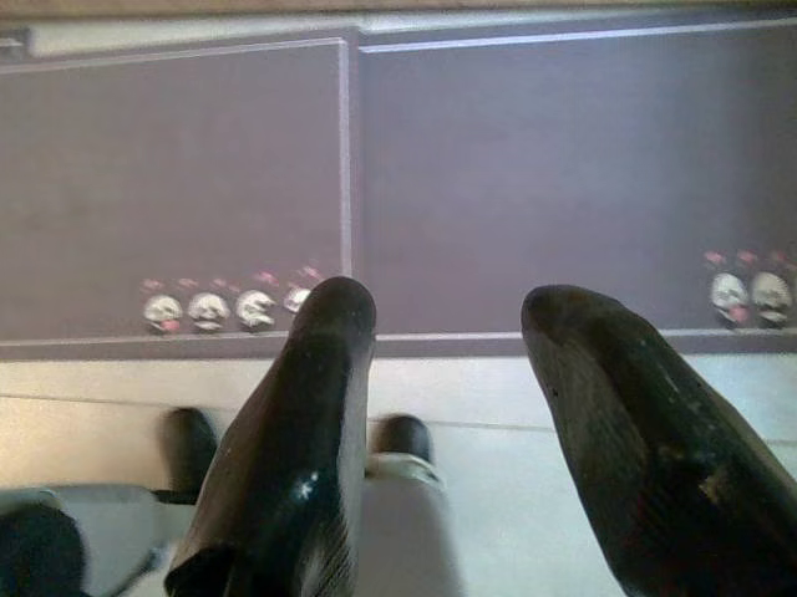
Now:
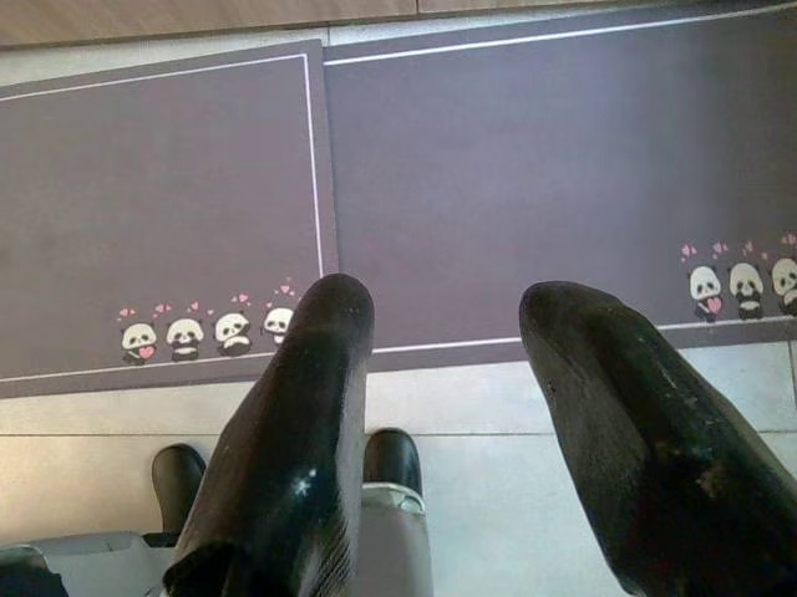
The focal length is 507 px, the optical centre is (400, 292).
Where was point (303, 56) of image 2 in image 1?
[340, 42]
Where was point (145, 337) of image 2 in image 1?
[168, 310]
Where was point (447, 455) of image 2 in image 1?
[461, 445]
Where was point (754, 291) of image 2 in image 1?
[777, 302]
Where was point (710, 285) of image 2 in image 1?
[733, 293]
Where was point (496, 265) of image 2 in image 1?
[520, 260]
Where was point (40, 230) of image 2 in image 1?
[72, 199]
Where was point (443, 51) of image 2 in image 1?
[481, 45]
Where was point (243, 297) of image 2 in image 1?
[268, 277]
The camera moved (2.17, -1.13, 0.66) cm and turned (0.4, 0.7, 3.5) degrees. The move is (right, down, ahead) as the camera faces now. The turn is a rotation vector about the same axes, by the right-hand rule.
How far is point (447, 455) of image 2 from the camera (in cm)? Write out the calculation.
Match in image 1: (461, 445)
Lens distortion: small
Without the rotation = (461, 445) rotated by (-0.4, -0.7, -3.5) degrees = (464, 445)
Parallax in x = 464 − 447 = 17 px
Pixels from centre = 464 − 400 = 64 px
Depth = (focal length × move right − pixels from centre × move ahead) ÷ parallax = (507 × 2.17 − 64 × 0.66) ÷ 17 = (1100.19 − 42.24) ÷ 17 = 1057.95 ÷ 17 = 62.2 cm
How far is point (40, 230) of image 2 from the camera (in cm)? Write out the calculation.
Match in image 1: (72, 199)
Lens distortion: small
Without the rotation = (72, 199) rotated by (-0.4, -0.7, -3.5) degrees = (59, 222)
Parallax in x = 59 − 40 = 19 px
Pixels from centre = 59 − 400 = -341 px
Depth = (focal length × move right − pixels from centre × move ahead) ÷ parallax = (507 × 2.17 − (-341) × 0.66) ÷ 19 = (1100.19 − (-225.06)) ÷ 19 = 1325.25 ÷ 19 = 69.8 cm
